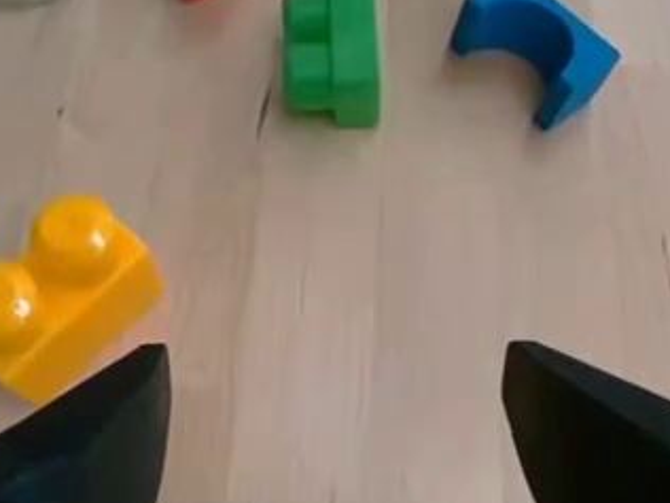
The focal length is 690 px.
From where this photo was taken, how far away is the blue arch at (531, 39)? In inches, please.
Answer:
Approximately 12.1in.
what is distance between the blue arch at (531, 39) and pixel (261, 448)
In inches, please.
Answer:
About 8.1in, straight-line.
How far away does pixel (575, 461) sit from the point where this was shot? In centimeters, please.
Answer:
Roughly 8.9cm from the viewpoint.
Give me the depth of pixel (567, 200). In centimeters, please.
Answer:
It's about 29.2cm away.
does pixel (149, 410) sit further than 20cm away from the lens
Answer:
No.
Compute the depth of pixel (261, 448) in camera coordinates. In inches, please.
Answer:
Estimated at 9.4in.
